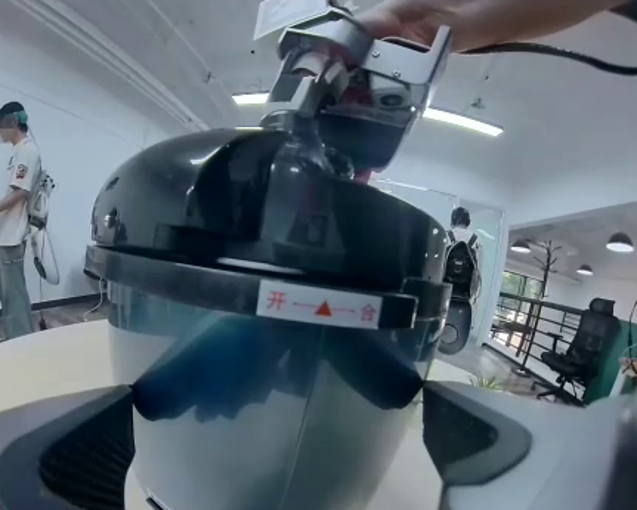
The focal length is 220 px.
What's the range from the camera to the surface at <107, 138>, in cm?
It's roughly 192.1 cm from the lens.
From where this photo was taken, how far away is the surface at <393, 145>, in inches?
Depth: 7.9 in.
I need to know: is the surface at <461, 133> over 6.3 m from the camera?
no
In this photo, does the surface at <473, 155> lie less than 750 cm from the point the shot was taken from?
yes
